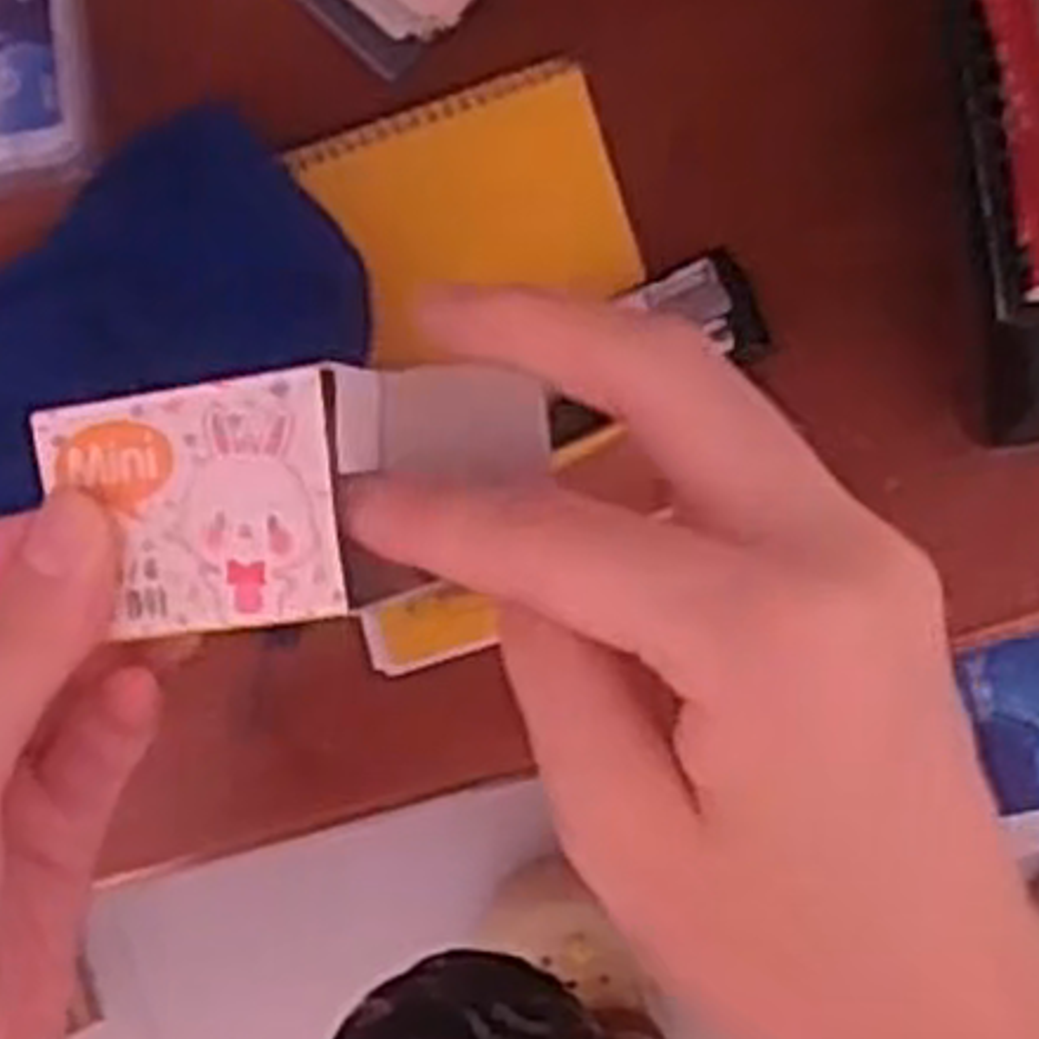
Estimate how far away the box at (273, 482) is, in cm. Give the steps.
Edges: (43, 489), (547, 405)
Real size: about 8.0 cm
Size in pixels = sqrt((547 - 43)^2 + (489 - 405)^2) = 511 px
Focal length: about 1780 px
Depth = focal length * real size / size in pixels = 1780 * 8.0 / 511 = 27.9 cm
